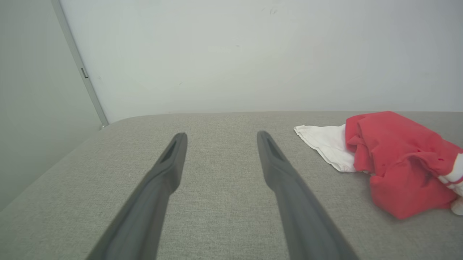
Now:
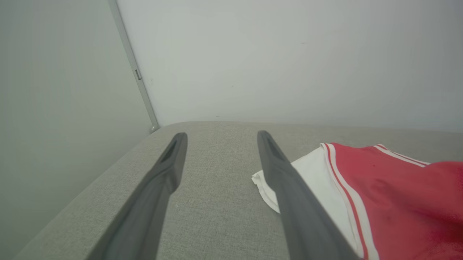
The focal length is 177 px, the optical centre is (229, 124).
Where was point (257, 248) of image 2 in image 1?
[192, 190]
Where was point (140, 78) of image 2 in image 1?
[87, 76]
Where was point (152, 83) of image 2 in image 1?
[99, 80]
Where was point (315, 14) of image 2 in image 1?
[245, 22]
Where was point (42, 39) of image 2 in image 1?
out of view
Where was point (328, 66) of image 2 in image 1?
[259, 65]
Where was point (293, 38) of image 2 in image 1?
[230, 41]
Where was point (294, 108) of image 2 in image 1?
[236, 101]
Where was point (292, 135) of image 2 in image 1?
[229, 119]
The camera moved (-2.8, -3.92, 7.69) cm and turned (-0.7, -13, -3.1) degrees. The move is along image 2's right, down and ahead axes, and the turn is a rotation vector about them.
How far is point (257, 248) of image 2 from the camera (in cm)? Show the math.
Same point in image 1: (192, 190)
Lens distortion: small
Corrected for the turn = (192, 190) rotated by (0.7, 13, 3.1) degrees = (229, 185)
Disparity in y = 185 − 248 = -63 px
Pixels from centre = 185 − 124 = 61 px
Depth = (focal length × move down − pixels from centre × move ahead) / disparity = (177 × (-3.92) − 61 × 7.69) / (-63) = (-693.84 − 469.09) / (-63) = -1162.93 / (-63) = 18.5 cm
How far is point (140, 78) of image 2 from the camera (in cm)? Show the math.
Same point in image 1: (87, 76)
Lens distortion: small
Corrected for the turn = (87, 76) rotated by (0.7, 13, 3.1) degrees = (146, 75)
Disparity in x = 146 − 140 = 6 px, too small to triangulate
Depth by eye ≈ 65.5 cm
